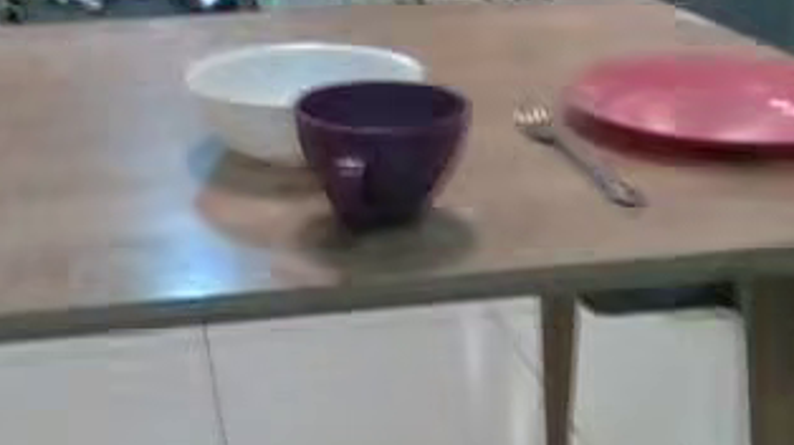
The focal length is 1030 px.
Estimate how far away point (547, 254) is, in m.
0.52
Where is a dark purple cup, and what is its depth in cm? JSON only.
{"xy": [357, 152], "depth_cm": 48.9}
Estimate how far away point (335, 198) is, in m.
0.52
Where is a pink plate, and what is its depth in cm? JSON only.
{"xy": [689, 102], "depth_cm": 71.9}
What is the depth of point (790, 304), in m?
0.65
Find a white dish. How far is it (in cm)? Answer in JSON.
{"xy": [302, 67], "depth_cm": 68.9}
